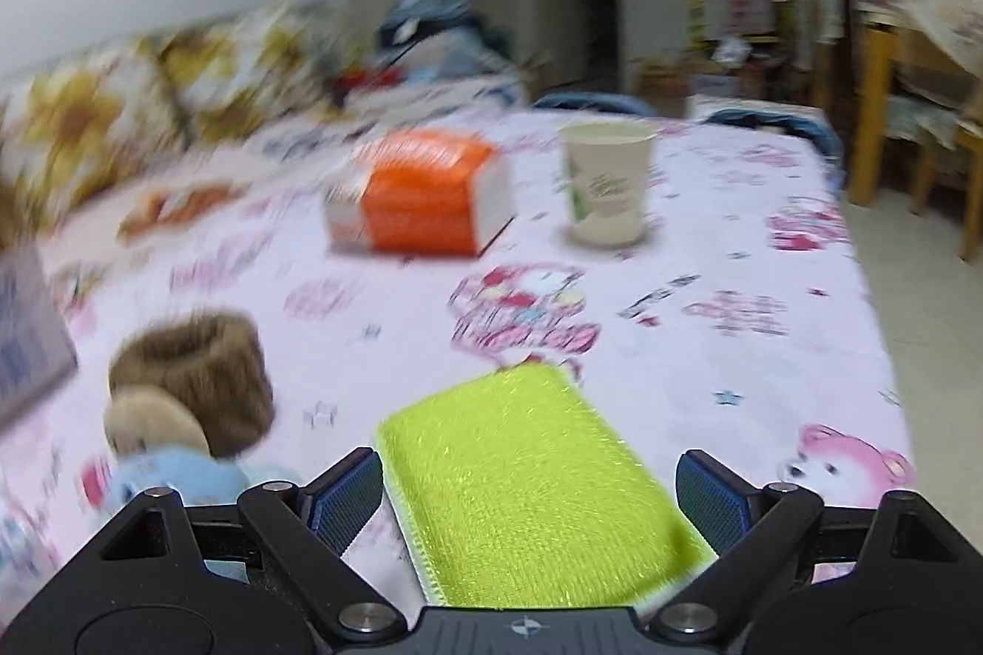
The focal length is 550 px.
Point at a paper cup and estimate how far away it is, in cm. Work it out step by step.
Pixel: (609, 154)
Endpoints: (569, 185), (647, 182)
Span in the image = √((647 − 569)² + (185 − 182)²) = 78 px
Physical span ≈ 5.0 cm
Depth = focal length × physical span / span in the image = 550 × 5.0 / 78 = 35.3 cm
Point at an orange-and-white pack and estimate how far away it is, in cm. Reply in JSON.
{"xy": [412, 191], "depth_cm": 33.2}
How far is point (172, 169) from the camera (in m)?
0.964
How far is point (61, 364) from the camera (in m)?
0.241
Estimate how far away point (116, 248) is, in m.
0.671
